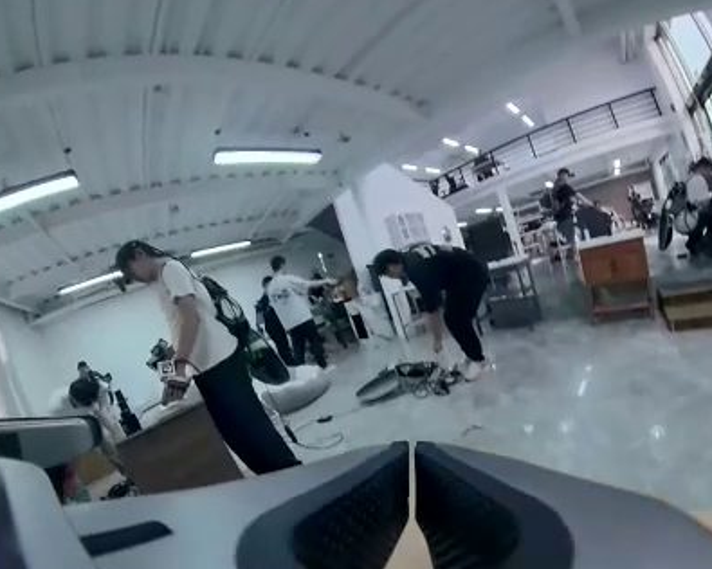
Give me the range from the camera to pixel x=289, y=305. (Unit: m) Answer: 3.596 meters
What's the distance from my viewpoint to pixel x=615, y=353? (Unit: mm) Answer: 1362 millimeters
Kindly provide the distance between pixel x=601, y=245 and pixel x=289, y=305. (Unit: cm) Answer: 354.0 centimeters
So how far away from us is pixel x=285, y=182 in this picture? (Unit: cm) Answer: 412.1 centimeters
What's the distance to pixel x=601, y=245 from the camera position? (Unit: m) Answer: 1.755 meters
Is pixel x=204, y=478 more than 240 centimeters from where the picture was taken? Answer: nope
